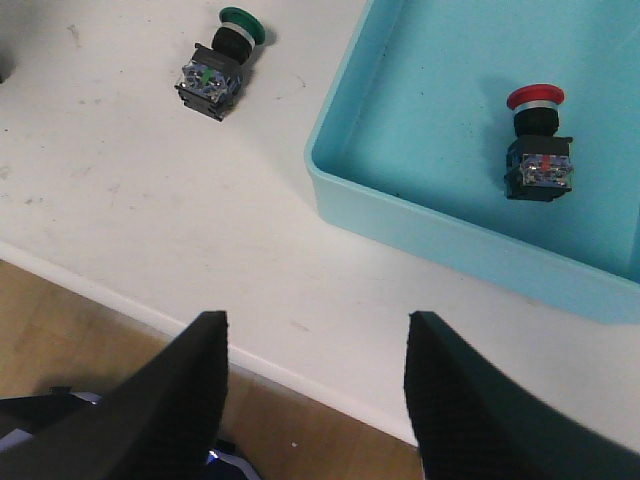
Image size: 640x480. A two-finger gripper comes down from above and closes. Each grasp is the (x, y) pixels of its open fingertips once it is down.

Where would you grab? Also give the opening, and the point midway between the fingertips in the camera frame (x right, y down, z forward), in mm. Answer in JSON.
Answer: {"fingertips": [[491, 149], [574, 152]], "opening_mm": 60, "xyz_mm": [159, -56, 363]}

